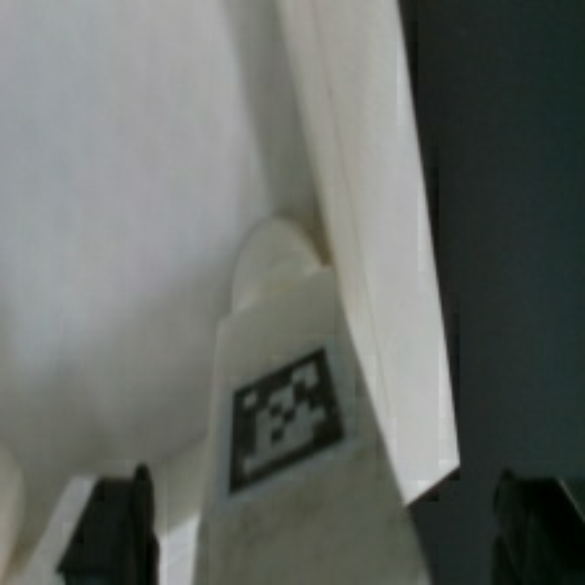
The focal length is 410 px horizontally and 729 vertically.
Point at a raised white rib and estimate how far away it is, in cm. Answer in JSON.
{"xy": [366, 236], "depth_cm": 11.7}
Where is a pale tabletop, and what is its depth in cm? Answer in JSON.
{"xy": [105, 236], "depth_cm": 13.3}
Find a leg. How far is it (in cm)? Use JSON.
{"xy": [283, 419], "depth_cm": 7.8}
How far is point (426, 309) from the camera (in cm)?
12.5
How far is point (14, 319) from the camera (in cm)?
13.4
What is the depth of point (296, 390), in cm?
8.2
